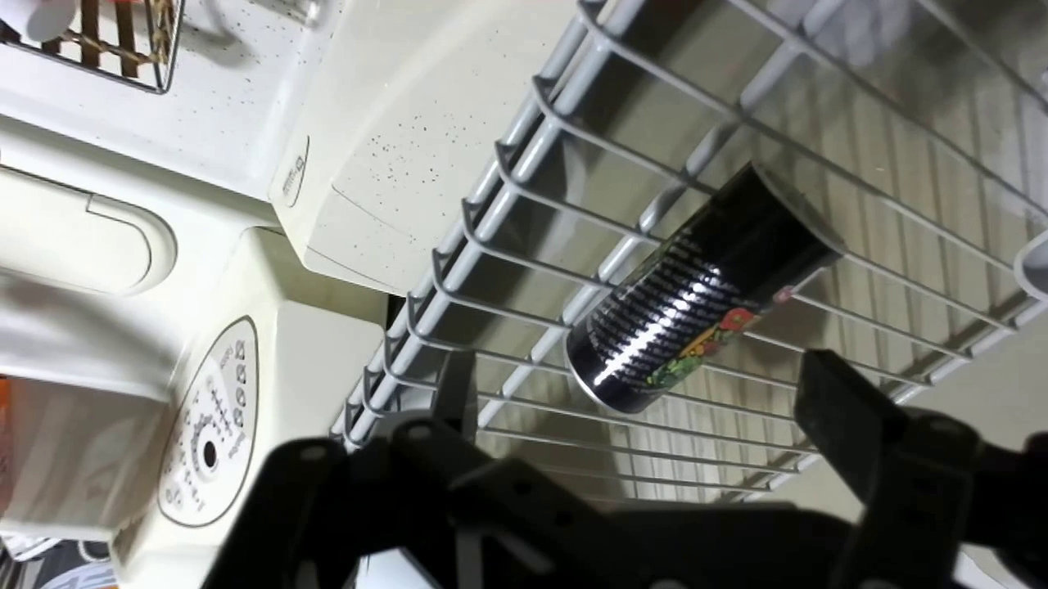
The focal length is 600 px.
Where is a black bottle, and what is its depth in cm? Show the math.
Location: (695, 294)
Edges: (585, 392), (804, 201)
Apparent size = √((804 - 585)² + (392 - 201)²) = 291 px
Physical size ≈ 9.4 cm
Depth = focal length × physical size / apparent size = 600 × 9.4 / 291 = 19.4 cm
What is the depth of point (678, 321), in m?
0.19
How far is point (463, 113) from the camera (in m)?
0.40
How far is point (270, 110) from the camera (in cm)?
46.5
